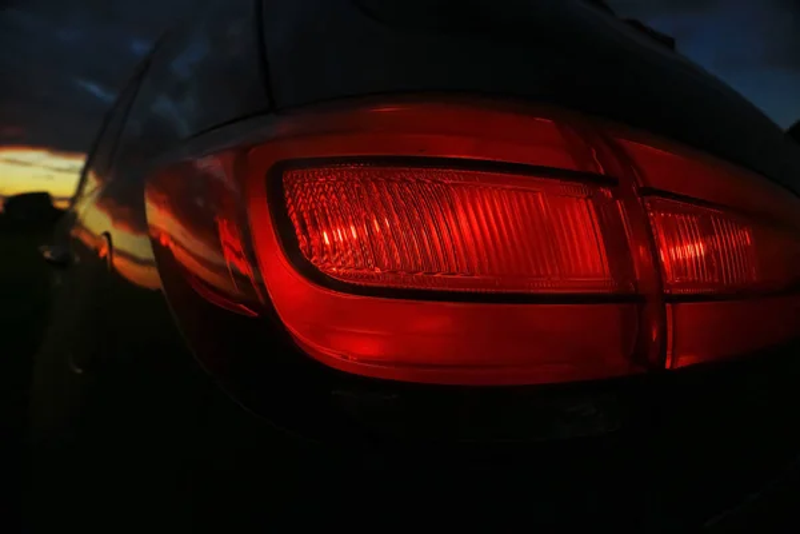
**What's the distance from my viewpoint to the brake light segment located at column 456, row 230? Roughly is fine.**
Somewhere near 787 millimetres.

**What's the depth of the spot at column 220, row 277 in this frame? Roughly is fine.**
Roughly 803 millimetres.

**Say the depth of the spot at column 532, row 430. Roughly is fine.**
The camera is 809 millimetres from the spot at column 532, row 430.

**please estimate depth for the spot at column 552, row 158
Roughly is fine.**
804 millimetres.

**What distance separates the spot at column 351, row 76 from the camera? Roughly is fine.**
It's roughly 842 millimetres from the lens.

